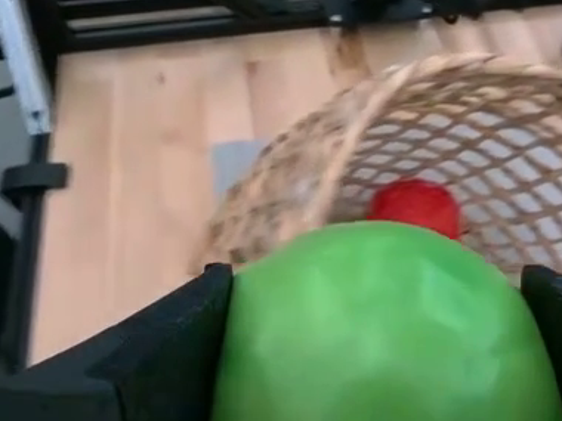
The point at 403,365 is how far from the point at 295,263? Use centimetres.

Approximately 2.8 cm

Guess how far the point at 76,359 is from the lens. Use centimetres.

Approximately 6.8 cm

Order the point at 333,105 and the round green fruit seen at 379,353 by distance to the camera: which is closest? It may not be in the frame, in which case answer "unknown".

The round green fruit seen at 379,353

